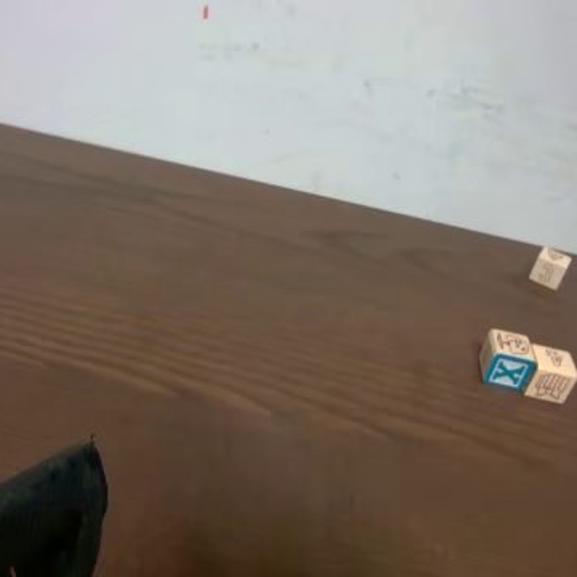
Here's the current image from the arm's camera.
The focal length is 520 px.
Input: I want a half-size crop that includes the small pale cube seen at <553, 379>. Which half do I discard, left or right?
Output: left
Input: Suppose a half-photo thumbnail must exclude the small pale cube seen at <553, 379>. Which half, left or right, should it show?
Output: left
